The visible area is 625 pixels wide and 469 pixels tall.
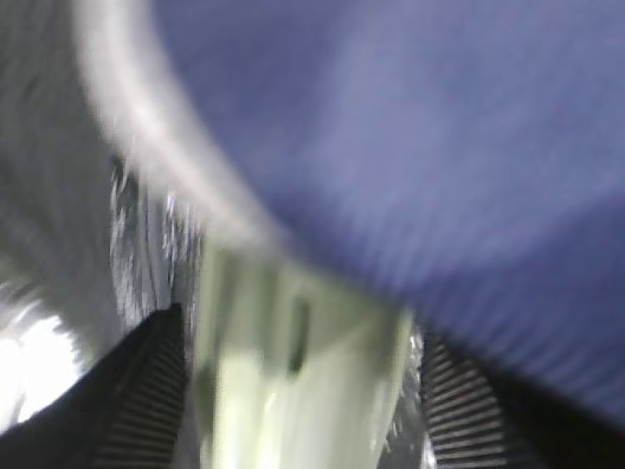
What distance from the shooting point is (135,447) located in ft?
0.275

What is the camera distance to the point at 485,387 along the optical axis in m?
0.086

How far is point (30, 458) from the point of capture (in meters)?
0.069

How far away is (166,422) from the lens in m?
0.100

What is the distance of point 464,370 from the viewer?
9.2 centimetres

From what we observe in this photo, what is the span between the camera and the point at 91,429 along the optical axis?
75mm

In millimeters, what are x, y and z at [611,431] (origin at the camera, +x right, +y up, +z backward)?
(38, -25, -75)

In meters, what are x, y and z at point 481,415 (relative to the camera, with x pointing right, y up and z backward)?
(0.024, -0.025, -0.083)

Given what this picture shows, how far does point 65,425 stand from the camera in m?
0.076

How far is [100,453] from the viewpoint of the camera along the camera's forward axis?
0.071 metres

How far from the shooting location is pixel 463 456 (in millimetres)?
91
